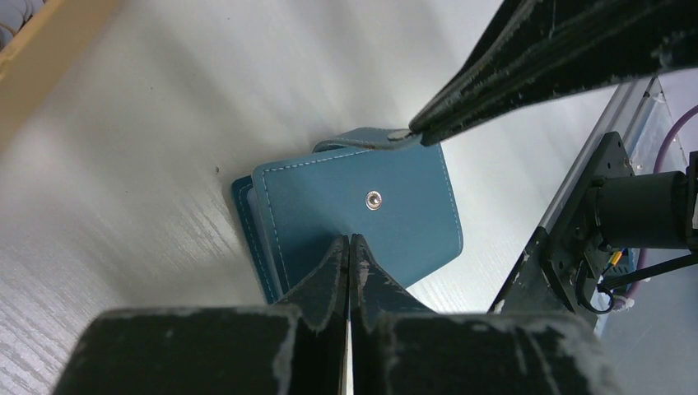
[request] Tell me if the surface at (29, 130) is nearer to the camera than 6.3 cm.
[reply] no
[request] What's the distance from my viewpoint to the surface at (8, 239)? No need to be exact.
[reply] 11 cm
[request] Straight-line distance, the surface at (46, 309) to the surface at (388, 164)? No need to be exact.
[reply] 14 cm
